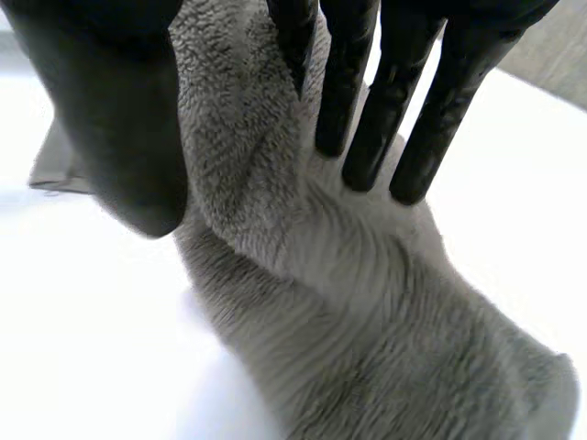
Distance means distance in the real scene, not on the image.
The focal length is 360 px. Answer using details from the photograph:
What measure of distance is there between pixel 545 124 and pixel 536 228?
0.21m

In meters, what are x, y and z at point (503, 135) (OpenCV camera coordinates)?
(0.264, -0.101, 0.444)

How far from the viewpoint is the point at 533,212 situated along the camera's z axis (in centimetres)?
36.1

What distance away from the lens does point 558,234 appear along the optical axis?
1.137 ft

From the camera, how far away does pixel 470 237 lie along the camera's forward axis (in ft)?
1.09

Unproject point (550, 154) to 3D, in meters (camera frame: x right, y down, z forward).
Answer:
(0.312, -0.075, 0.429)

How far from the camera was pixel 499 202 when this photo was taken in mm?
364

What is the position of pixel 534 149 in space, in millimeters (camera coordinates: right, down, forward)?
(293, -81, 430)

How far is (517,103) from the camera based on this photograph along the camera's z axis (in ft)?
1.67

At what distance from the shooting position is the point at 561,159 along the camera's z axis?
422 mm

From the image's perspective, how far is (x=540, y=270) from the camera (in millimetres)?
320

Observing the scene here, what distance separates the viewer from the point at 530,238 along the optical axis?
0.34m

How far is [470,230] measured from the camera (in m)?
0.34
